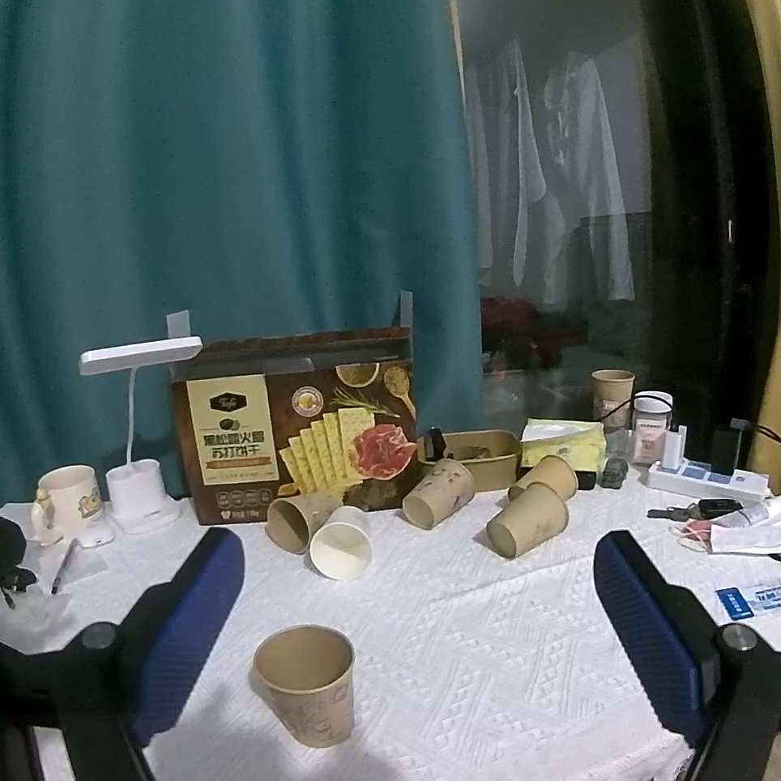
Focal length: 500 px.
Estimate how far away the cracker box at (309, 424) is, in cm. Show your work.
Actual size ≈ 33.1 cm
Endpoints: (178, 437), (414, 415)
Size in pixels = sqrt((414 - 178)^2 + (437 - 415)^2) = 237 px
Distance from the camera = focal length * actual size / size in pixels = 500 * 33.1 / 237 = 69.8 cm
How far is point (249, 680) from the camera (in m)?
0.38
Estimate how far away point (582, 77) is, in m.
1.16
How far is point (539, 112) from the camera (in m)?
1.15
